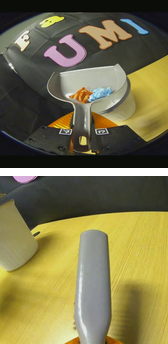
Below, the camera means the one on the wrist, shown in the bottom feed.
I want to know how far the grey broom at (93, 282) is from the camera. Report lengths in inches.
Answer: 4.5
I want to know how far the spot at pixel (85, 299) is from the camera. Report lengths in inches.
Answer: 4.2
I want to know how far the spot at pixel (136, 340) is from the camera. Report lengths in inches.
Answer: 5.5
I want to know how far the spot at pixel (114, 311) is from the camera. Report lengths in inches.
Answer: 7.3
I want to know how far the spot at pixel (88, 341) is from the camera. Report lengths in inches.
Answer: 3.4
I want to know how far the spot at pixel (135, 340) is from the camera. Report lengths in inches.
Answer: 5.5
